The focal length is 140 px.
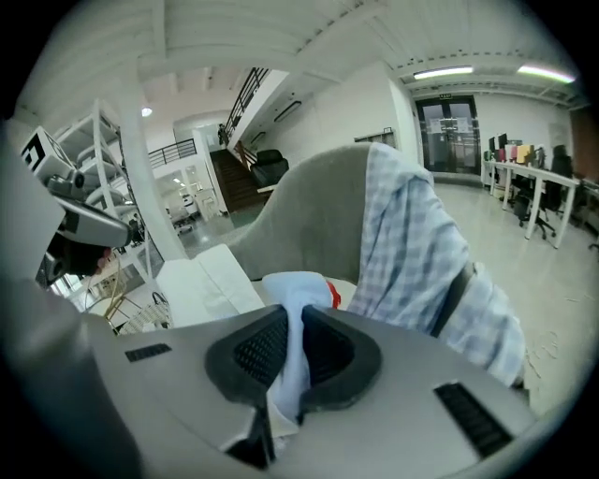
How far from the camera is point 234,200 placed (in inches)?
141.16

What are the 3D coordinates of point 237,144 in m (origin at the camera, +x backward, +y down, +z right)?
(-4.735, -3.665, -2.480)

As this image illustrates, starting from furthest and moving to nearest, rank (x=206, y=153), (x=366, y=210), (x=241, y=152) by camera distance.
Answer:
1. (x=241, y=152)
2. (x=206, y=153)
3. (x=366, y=210)

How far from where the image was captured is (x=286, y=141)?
4.210 m

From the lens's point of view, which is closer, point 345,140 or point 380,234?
point 380,234

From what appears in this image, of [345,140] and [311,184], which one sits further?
[345,140]

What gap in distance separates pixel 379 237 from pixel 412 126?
4178 millimetres

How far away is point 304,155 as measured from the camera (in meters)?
3.937

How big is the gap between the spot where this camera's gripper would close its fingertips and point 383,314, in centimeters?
13.1

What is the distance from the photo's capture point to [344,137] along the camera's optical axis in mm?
2748

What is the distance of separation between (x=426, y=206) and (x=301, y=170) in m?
0.236

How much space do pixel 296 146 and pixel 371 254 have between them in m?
4.781

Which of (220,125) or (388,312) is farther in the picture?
(220,125)

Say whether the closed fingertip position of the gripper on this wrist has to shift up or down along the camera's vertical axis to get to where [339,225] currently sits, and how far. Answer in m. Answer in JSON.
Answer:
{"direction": "up", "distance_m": 0.074}

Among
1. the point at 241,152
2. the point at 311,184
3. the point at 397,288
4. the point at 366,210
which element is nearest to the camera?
the point at 397,288

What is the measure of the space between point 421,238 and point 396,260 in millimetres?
41

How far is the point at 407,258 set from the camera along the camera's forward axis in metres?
0.139

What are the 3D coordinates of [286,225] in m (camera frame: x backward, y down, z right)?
(-0.312, -0.025, -0.029)

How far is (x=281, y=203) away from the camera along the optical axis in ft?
1.008

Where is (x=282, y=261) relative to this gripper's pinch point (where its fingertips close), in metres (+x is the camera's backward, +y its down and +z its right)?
(-0.226, 0.006, -0.035)

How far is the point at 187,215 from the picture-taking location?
2.767m

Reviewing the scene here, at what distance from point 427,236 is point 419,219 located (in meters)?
0.021

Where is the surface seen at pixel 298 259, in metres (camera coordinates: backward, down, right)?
(-0.323, 0.053, -0.004)

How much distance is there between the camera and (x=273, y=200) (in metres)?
0.312

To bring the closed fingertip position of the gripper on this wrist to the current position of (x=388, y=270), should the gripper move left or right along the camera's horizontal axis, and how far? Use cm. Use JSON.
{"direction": "right", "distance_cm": 12.0}

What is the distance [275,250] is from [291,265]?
0.052 metres

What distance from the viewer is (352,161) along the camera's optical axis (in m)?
0.217
